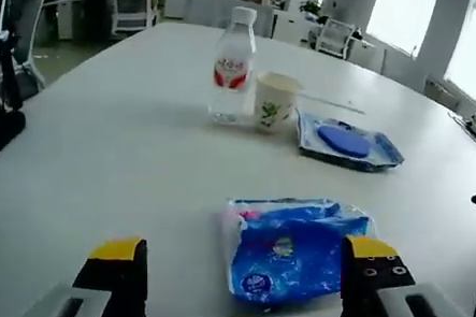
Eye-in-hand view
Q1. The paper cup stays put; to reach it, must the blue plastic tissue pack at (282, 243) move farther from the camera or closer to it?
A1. Farther.

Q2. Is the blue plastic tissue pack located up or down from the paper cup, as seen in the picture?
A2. Down.

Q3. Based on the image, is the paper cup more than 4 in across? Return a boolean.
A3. False

